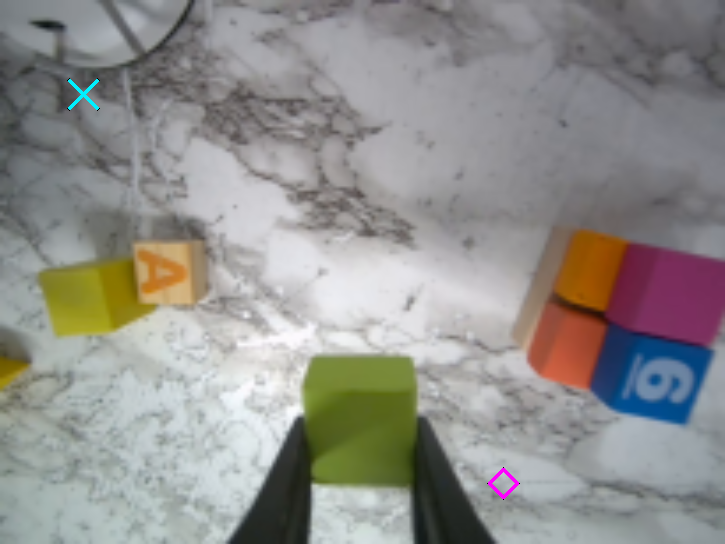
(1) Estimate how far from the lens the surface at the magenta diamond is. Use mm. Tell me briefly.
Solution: Estimated at 180mm.
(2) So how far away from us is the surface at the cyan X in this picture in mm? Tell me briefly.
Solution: About 152mm from the camera.
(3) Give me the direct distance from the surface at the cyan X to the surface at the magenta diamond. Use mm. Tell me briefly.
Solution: Approximately 300mm.
